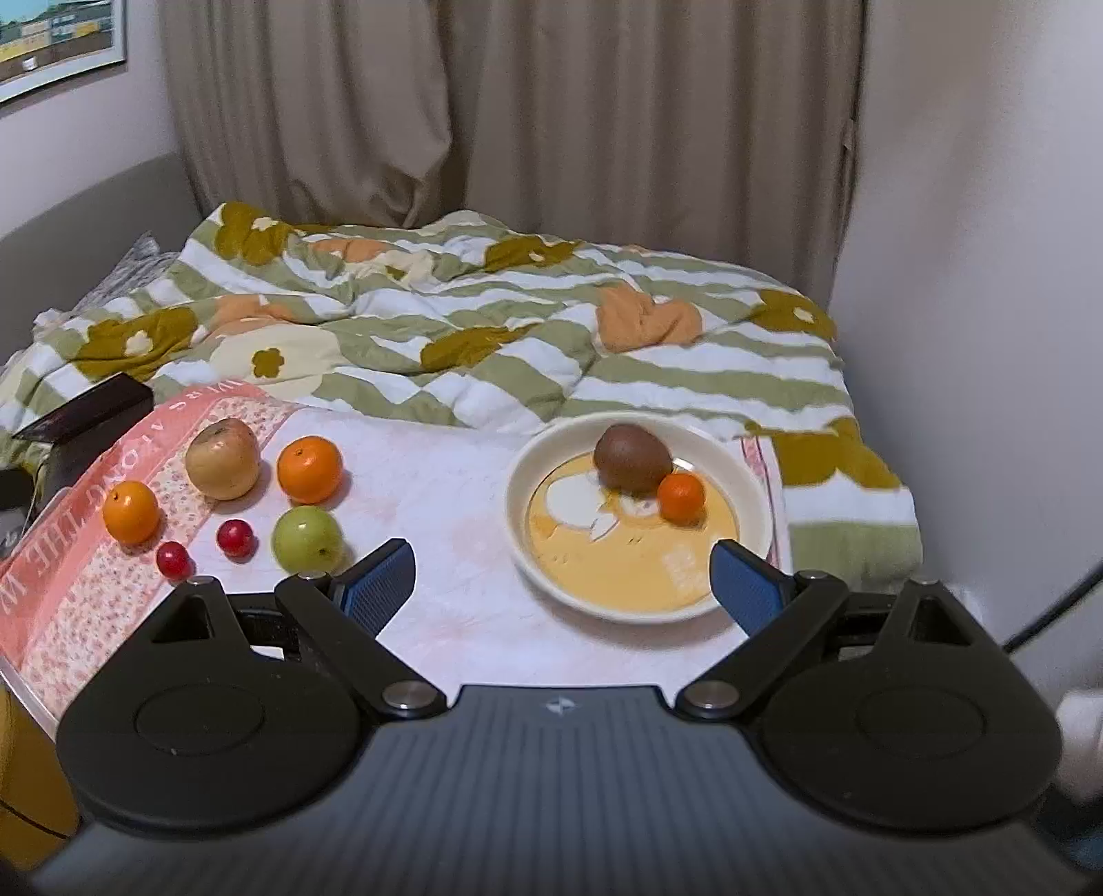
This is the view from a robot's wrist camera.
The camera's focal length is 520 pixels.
Report the depth value at the plate. -> 43.0 cm
check: width of the kiwi < 11 cm? Yes or no? -> yes
The tan fruit @ (x=224, y=455) is how far from the plate @ (x=576, y=437)? -> 29.8 cm
Which one is more distant from the lens: the kiwi or the green fruit @ (x=308, y=542)? -> the kiwi
